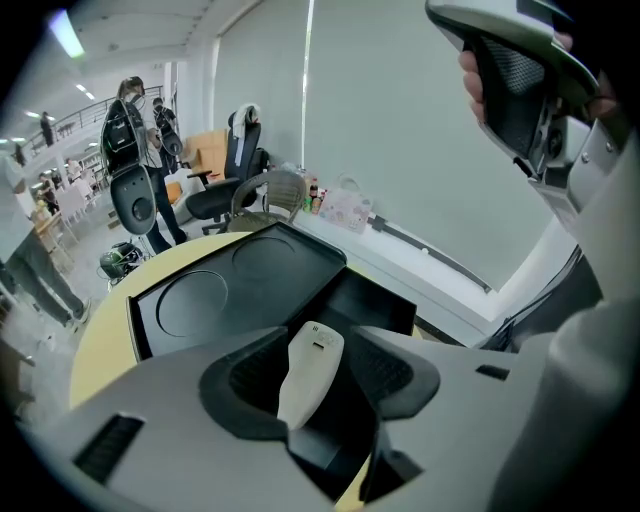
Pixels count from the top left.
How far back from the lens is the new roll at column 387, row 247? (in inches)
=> not in view
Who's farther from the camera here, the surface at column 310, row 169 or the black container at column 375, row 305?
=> surface at column 310, row 169
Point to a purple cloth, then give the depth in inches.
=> not visible
